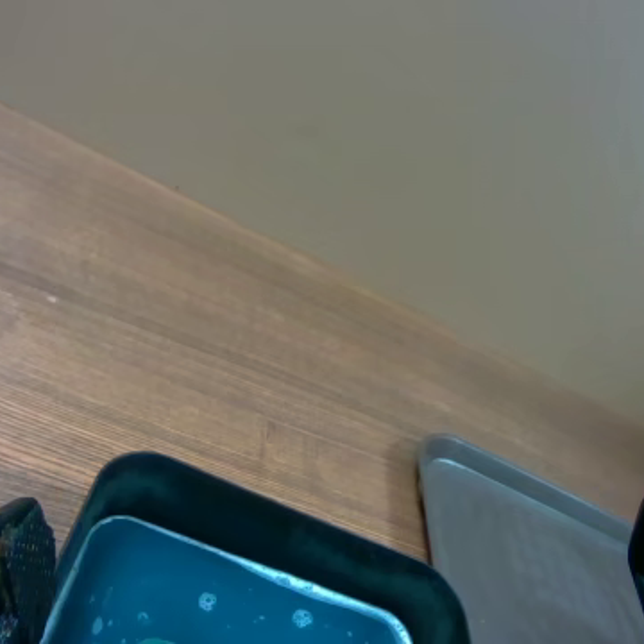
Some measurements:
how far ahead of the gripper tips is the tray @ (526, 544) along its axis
around 24.0 centimeters
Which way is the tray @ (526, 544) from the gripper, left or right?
right
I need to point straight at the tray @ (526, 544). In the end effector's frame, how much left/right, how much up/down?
right 13.5 centimeters, down 26.2 centimeters
